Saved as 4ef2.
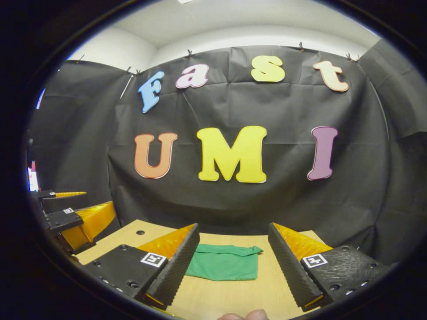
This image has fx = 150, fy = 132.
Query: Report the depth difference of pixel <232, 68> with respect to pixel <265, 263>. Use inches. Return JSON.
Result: {"value_in": 10.8}
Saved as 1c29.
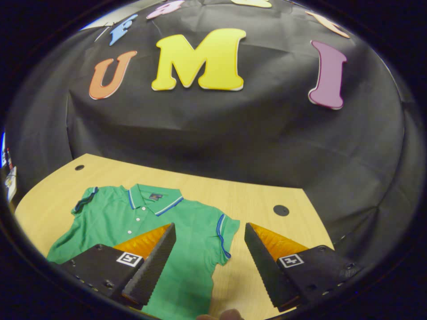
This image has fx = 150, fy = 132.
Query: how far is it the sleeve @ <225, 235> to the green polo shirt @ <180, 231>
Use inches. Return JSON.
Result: {"value_in": 4.0}
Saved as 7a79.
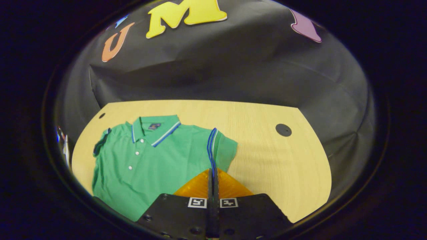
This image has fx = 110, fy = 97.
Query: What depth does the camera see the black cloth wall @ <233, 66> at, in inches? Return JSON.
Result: {"value_in": 12.1}
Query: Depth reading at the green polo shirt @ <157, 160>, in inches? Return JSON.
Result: {"value_in": 7.6}
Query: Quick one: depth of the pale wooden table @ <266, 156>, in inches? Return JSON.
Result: {"value_in": 8.1}
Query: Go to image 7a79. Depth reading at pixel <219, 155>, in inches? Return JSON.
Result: {"value_in": 7.5}
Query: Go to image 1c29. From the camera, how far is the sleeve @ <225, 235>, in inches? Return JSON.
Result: {"value_in": 11.0}
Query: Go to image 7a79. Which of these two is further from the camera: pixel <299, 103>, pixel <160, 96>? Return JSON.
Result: {"value": "pixel <160, 96>"}
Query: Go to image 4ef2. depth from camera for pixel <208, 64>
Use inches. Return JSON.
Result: {"value_in": 29.0}
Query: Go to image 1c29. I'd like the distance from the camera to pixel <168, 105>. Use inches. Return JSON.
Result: {"value_in": 18.2}
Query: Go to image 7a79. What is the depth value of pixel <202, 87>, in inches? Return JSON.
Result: {"value_in": 15.4}
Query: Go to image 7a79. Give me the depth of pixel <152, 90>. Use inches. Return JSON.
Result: {"value_in": 16.7}
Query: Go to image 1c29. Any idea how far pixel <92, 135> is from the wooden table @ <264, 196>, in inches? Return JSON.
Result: {"value_in": 37.2}
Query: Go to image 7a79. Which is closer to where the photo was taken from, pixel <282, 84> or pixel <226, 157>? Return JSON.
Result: {"value": "pixel <226, 157>"}
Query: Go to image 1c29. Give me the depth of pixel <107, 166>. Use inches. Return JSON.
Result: {"value_in": 20.2}
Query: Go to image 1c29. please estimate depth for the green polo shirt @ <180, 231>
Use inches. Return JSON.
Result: {"value_in": 10.9}
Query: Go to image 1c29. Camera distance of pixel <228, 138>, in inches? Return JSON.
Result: {"value_in": 19.0}
